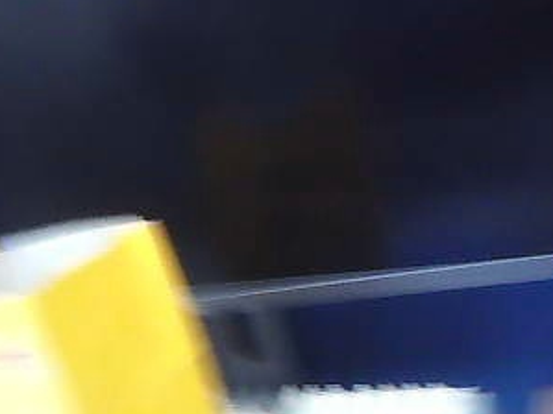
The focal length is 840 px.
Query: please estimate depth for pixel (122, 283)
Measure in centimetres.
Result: Approximately 37.1 centimetres.
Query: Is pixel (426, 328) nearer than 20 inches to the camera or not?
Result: No.
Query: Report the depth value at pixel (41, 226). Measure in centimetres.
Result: Approximately 64.2 centimetres.
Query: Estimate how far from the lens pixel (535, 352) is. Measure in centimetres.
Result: Maybe 69.8 centimetres.
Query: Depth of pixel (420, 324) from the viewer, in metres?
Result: About 0.721 metres from the camera.
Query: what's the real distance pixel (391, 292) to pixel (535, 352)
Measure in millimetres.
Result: Best guess: 190 millimetres.
